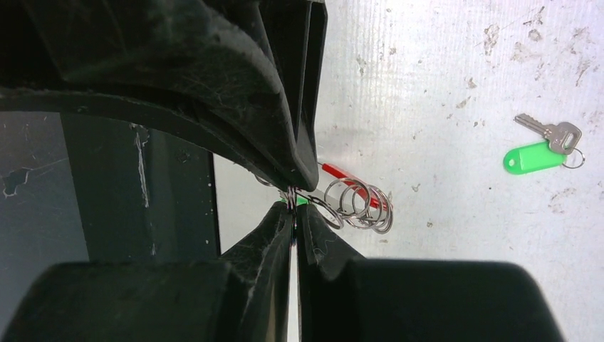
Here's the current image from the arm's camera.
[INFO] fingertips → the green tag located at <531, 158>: 0.223m.
